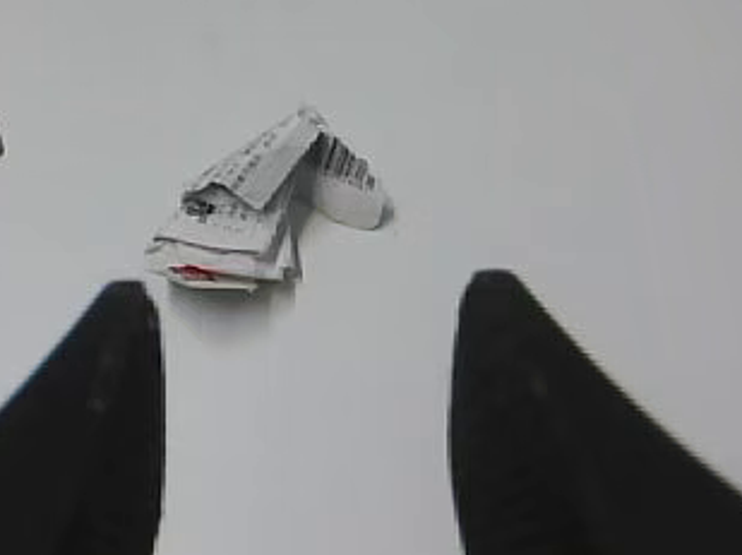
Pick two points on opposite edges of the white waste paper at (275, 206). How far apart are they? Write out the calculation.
Actual span ≈ 6.9 cm
Opposite edges: (165, 275), (354, 157)
Span in pixels = √((354 - 165)² + (275 - 157)²) = 223 px
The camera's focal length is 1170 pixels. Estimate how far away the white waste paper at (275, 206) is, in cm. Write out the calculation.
Depth = focal length · actual span / span in pixels = 1170 · 6.9 / 223 = 36.2 cm
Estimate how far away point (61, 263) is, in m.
0.374
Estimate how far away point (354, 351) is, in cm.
34.6
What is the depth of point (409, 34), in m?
0.417
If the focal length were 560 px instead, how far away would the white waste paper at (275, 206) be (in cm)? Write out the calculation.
Depth = focal length · actual span / span in pixels = 560 · 6.9 / 223 = 17.3 cm
